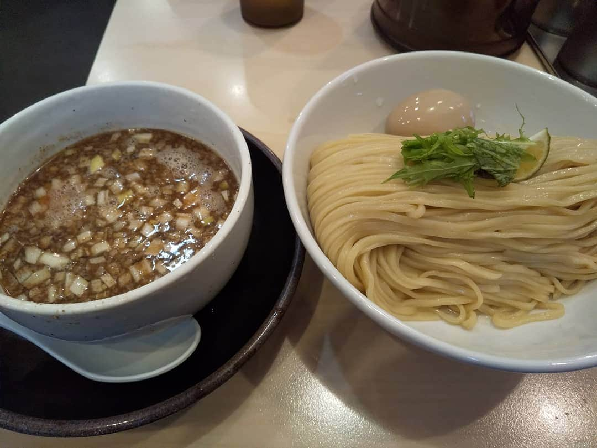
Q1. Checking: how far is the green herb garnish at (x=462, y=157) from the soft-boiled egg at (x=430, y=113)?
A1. 0.081 metres

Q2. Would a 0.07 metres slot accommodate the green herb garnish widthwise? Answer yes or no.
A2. yes

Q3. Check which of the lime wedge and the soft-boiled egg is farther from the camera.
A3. the soft-boiled egg

